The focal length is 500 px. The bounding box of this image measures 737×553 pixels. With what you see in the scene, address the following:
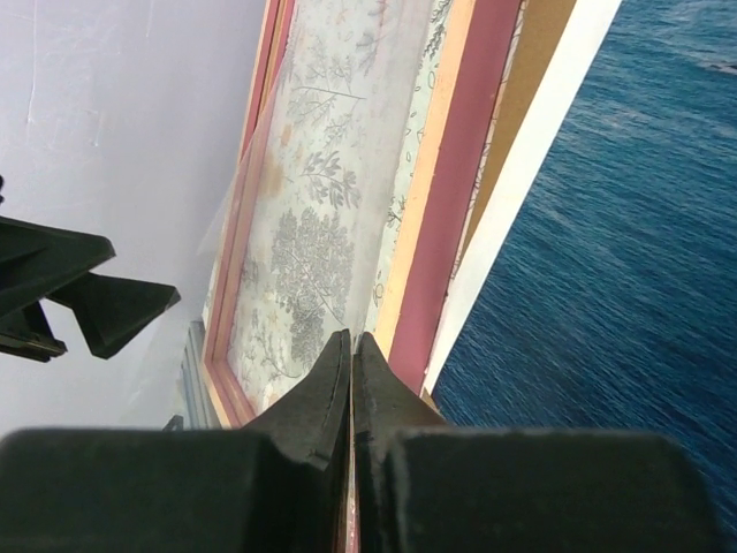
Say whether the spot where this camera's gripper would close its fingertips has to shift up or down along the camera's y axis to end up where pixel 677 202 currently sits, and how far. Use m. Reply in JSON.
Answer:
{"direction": "up", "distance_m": 0.038}

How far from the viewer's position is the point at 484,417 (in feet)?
0.561

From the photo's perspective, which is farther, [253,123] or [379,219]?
[253,123]

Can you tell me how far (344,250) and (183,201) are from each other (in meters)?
0.391

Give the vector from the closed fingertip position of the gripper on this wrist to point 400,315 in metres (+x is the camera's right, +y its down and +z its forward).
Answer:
(0.017, -0.005, 0.050)

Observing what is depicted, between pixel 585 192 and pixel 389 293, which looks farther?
pixel 389 293

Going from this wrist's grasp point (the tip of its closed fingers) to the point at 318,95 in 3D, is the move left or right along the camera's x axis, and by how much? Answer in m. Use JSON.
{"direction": "left", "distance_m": 0.032}

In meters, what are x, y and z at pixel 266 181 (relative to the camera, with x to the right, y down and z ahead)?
(-0.093, -0.087, 0.454)

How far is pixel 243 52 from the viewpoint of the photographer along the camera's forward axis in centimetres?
55.8

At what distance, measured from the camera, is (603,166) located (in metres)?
0.144

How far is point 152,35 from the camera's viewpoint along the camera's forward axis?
1.700 ft

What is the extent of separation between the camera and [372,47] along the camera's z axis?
29.6 cm

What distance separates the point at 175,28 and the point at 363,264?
1.351ft

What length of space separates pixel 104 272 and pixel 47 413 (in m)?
0.231

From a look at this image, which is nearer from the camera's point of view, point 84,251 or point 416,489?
point 416,489

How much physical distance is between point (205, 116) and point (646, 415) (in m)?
0.564

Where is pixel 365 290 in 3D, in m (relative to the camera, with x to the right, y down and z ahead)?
(-0.002, 0.008, 0.266)

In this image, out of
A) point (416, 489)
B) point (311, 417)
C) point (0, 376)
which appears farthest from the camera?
point (0, 376)

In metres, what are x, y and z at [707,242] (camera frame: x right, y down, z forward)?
(0.079, -0.008, 0.118)

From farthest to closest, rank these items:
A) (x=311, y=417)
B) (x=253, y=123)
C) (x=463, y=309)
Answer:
(x=253, y=123), (x=463, y=309), (x=311, y=417)

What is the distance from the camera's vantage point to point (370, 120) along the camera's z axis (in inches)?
11.33

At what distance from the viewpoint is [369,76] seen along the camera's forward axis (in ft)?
0.968

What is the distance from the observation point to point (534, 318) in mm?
159

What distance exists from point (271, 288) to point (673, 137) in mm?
319

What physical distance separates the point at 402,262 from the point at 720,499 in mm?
125

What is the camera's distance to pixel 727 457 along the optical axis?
0.356 feet

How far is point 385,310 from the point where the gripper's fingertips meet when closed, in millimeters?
60
